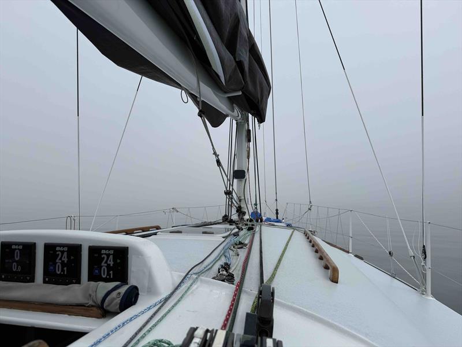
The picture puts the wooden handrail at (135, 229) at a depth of 6 feet.
